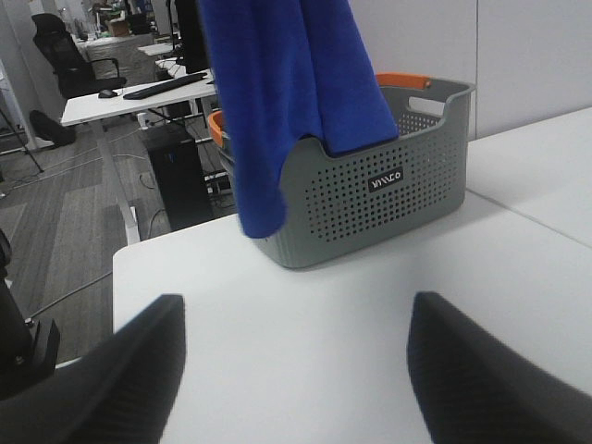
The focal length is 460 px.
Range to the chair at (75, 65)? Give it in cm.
315.9 centimetres
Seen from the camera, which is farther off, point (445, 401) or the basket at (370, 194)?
the basket at (370, 194)
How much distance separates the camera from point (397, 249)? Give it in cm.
62.3 centimetres
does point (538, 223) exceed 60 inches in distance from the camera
no
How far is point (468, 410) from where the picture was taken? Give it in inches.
3.4 inches
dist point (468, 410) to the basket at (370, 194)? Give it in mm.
503 millimetres
